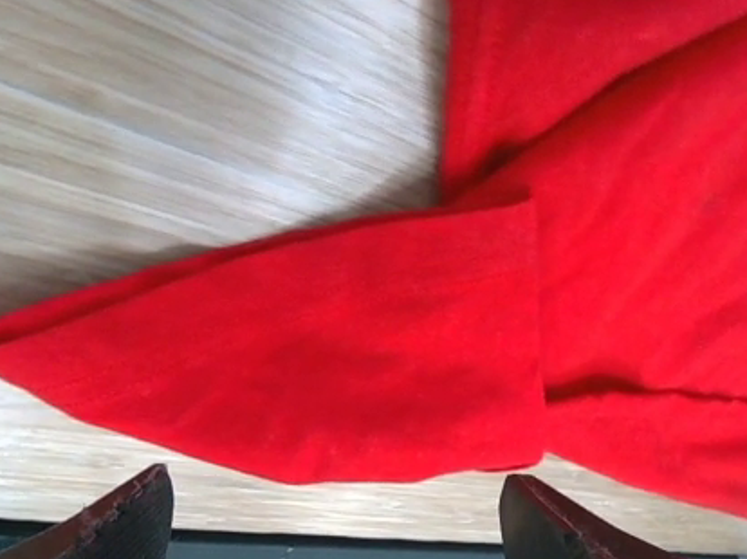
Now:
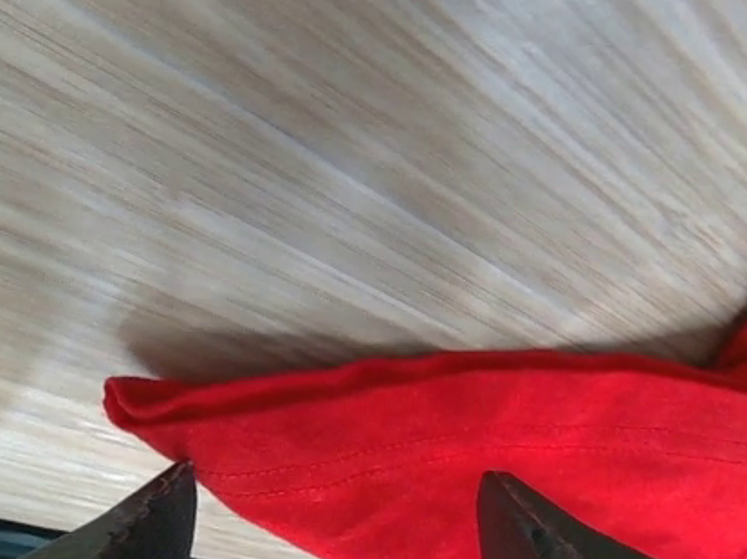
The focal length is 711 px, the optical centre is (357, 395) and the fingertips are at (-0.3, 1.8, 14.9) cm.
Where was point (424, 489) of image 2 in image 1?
[238, 368]
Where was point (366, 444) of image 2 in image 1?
[172, 337]
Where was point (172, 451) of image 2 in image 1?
[9, 375]
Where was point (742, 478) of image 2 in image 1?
[493, 293]
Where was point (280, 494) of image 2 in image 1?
[112, 394]
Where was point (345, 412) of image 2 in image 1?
[143, 312]
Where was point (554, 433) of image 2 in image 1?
[328, 296]
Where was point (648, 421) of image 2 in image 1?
[395, 264]
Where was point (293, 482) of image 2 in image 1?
[119, 381]
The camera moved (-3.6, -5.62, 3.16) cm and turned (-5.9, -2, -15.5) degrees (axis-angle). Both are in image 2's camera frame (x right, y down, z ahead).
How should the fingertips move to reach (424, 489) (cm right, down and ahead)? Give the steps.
Match in image 1: (238, 368)
Lens distortion: small
Without the rotation = (238, 368) rotated by (5.9, 2, 15.5) degrees = (283, 268)
Parallax in y = 268 - 489 = -221 px
Pixels from centre = 268 - 395 = -127 px
Depth = (focal length × move down - pixels from centre × move ahead) / parallax = (711 × (-5.62) - (-127) × 3.16) / (-221) = (-3995.82 - (-401.32)) / (-221) = -3594.5 / (-221) = 16.3 cm
Right of the camera = (x - centre x) × depth / focal length = (424 - 357) × 16.3 / 711 = 1.5 cm
Down from the camera = (y - centre y) × depth / focal length = (489 - 395) × 16.3 / 711 = 2.2 cm
Offset = (right, down, depth) - fingertips = (1.5, 2.2, 16.3) - (-0.3, 1.8, 14.9) = (1.8, 0.4, 1.4) cm
Between the fingers? maybe
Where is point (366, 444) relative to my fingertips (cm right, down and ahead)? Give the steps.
Match in image 1: (172, 337)
Lens distortion: small
Without the rotation = (172, 337) rotated by (5.9, 2, 15.5) degrees = (227, 219)
Parallax in y = 219 - 444 = -225 px
Pixels from centre = 219 - 395 = -176 px
Depth = (focal length × move down - pixels from centre × move ahead) / parallax = (711 × (-5.62) - (-176) × 3.16) / (-225) = (-3995.82 - (-556.16)) / (-225) = -3439.66 / (-225) = 15.3 cm
Right of the camera = (x - centre x) × depth / focal length = (366 - 357) × 15.3 / 711 = 0.2 cm
Down from the camera = (y - centre y) × depth / focal length = (444 - 395) × 15.3 / 711 = 1.1 cm
Offset = (right, down, depth) - fingertips = (0.2, 1.1, 15.3) - (-0.3, 1.8, 14.9) = (0.5, -0.7, 0.4) cm
Between the fingers? maybe
